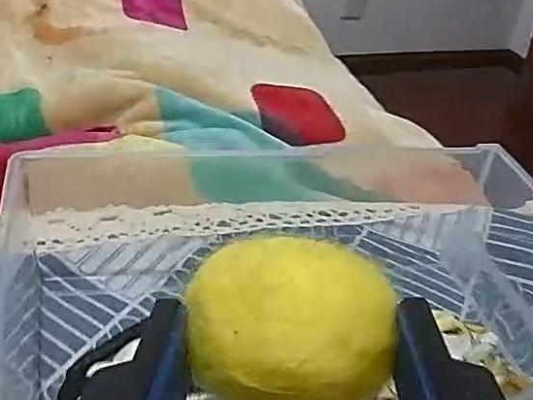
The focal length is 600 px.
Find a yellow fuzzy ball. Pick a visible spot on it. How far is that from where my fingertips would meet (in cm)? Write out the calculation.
Where the fingertips would meet: pixel (294, 321), depth ~ 13.1 cm
Yellow fuzzy ball: pixel (290, 324), depth ~ 10.3 cm
Ahead = object depth - fingertip depth = 10.3 - 13.1 = -2.8 cm
Right of the fingertips ~ -0.1 cm
Down from the fingertips ~ -0.7 cm
Total distance = sqrt(ahead**2 + right**2 + down**2) = sqrt((-2.8)**2 + (-0.1)**2 + (-0.7)**2) = 2.9 cm
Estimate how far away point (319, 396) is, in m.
0.102
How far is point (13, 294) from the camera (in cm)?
19.2
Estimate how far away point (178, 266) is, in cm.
30.7
